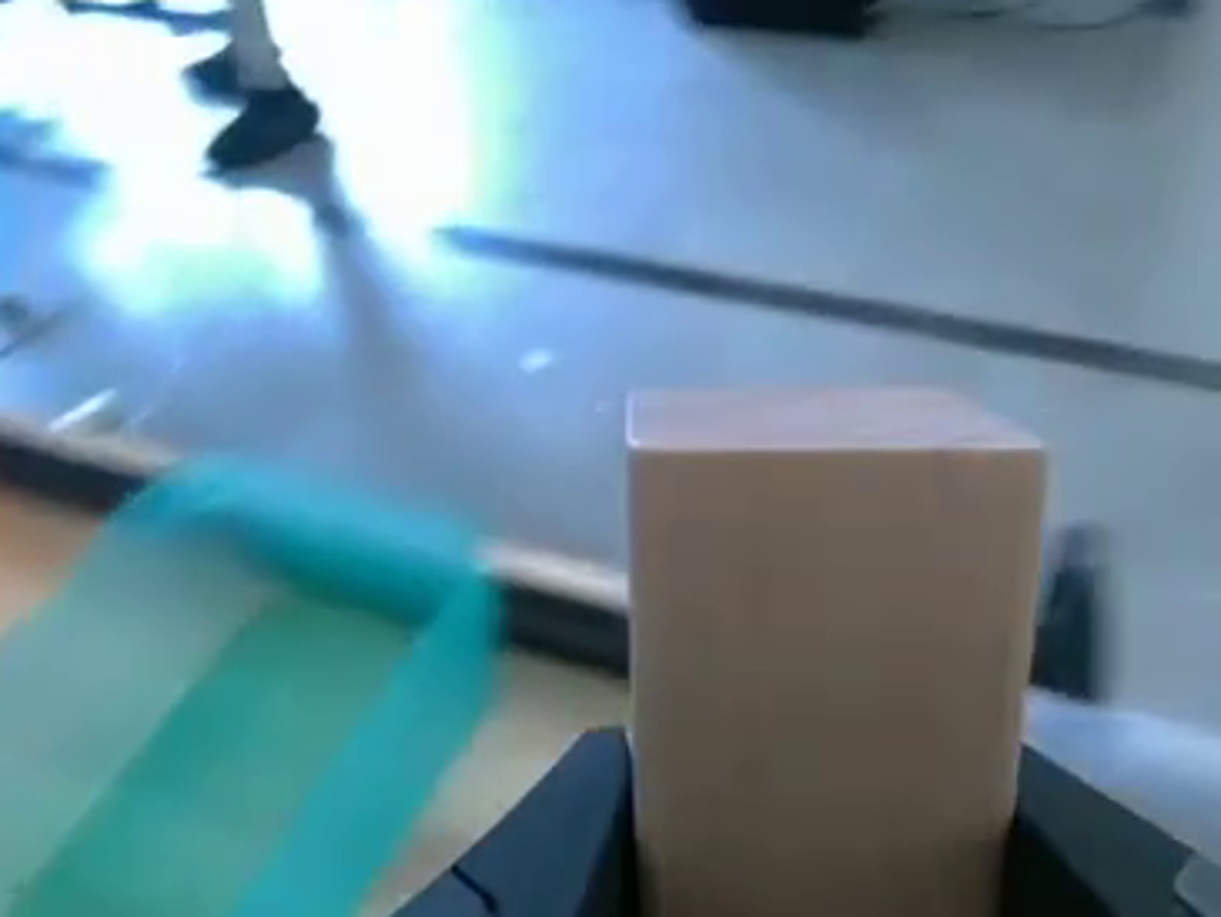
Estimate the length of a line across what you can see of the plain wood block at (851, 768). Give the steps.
Real span ≈ 2.9 cm
Endpoints: (637, 772), (1015, 766)
Span in the image = √((1015 - 637)² + (772 - 766)²) = 378 px
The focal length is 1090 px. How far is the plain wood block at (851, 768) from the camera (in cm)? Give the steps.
Depth = focal length × real span / span in the image = 1090 × 2.9 / 378 = 8.4 cm
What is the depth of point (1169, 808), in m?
0.29
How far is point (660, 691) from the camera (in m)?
0.08
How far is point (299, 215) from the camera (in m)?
2.38
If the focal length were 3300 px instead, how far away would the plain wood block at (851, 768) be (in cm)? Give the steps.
Depth = focal length × real span / span in the image = 3300 × 2.9 / 378 = 25.3 cm
